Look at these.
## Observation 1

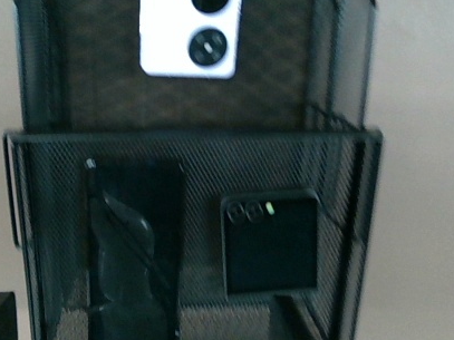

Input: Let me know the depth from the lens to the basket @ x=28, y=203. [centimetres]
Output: 30.6
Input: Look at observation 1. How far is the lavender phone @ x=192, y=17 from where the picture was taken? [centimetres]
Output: 32.5
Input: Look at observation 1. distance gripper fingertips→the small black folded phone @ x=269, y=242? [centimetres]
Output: 17.4
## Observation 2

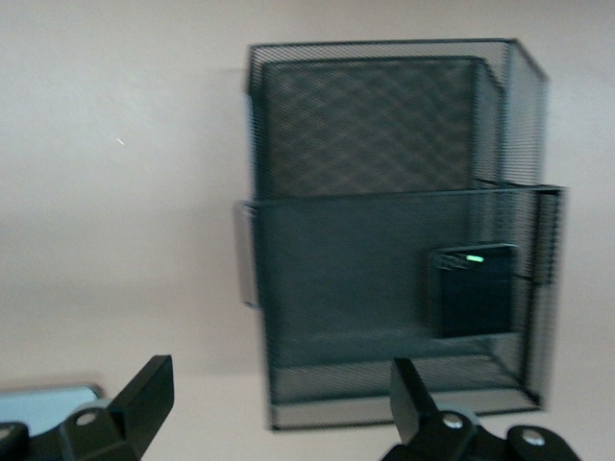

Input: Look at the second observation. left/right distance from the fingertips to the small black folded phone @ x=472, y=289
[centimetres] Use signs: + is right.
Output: +15.0
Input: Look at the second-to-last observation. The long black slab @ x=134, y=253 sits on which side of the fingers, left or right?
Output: left
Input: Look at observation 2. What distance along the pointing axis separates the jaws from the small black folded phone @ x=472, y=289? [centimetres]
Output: 14.9
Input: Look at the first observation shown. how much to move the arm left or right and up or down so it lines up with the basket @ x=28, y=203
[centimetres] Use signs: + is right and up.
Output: -9.2, +0.4
